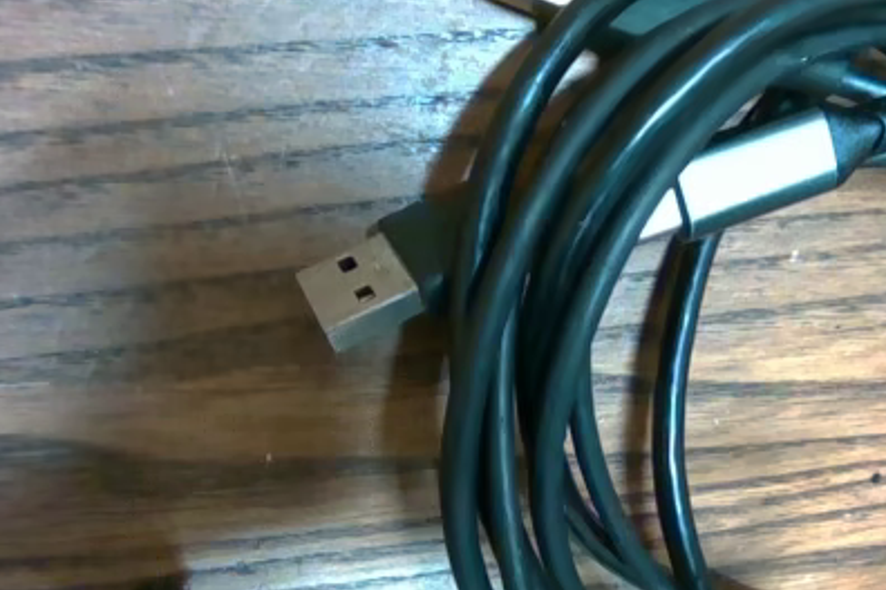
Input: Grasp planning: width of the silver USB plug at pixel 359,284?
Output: Around 1.2 cm across.
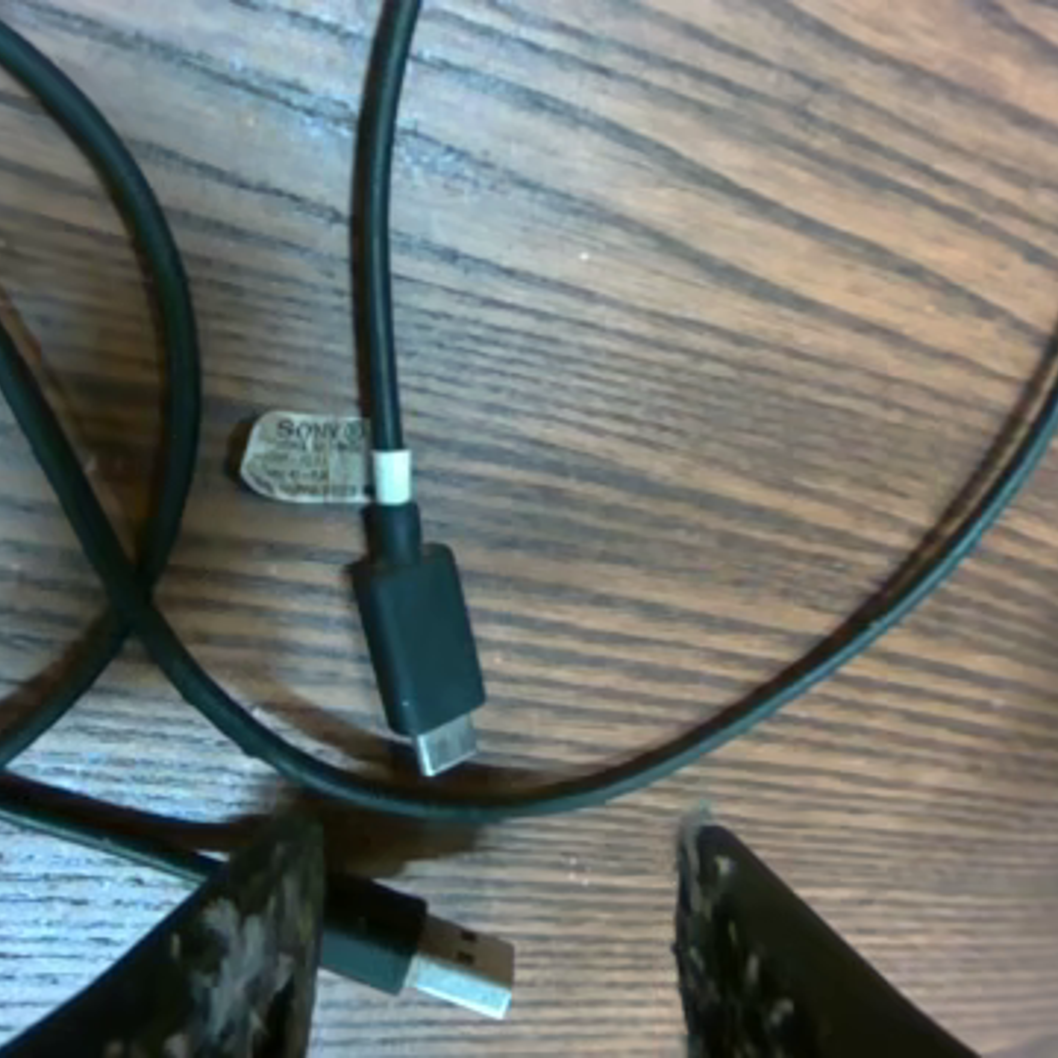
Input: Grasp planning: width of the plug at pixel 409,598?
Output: Around 1.2 cm across.
